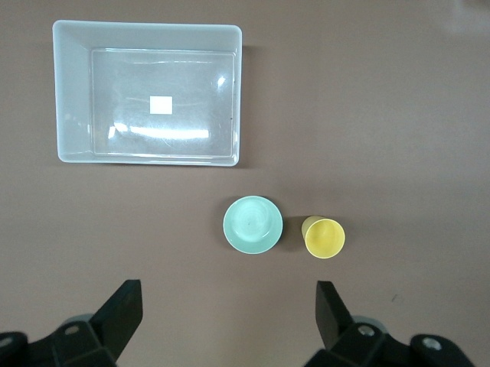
If you counted objects on each side of the photo's vertical midline, which side's count, right or left, would leave out the cup?
Left
Taking max over x of the image's centre point and the cup, which would be picked, the centre or the object?
The object
